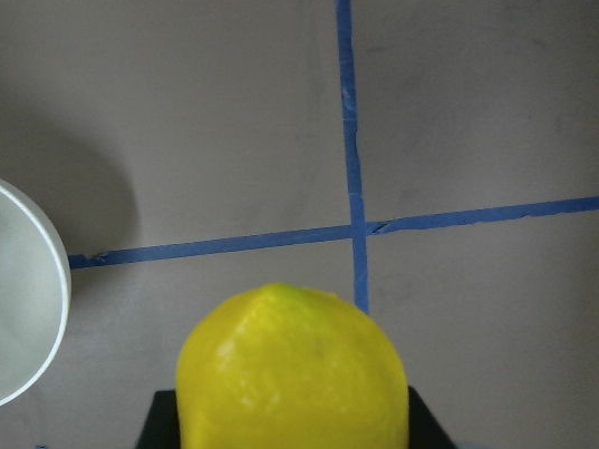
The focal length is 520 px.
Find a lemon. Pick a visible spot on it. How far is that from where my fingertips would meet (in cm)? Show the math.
Where the fingertips would meet: pixel (282, 413), depth: about 16.0 cm
Lemon: pixel (292, 388), depth: about 13.4 cm
Ahead = object depth - fingertip depth = 13.4 - 16.0 = -2.6 cm
Right of the fingertips: about 0.1 cm
Down from the fingertips: about -1.6 cm
Distance = sqrt(ahead^2 + right^2 + down^2) = sqrt((-2.6)^2 + 0.1^2 + (-1.6)^2) = 3.1 cm
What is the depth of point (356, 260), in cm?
37.0
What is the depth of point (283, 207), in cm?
35.9
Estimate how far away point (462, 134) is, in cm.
35.5
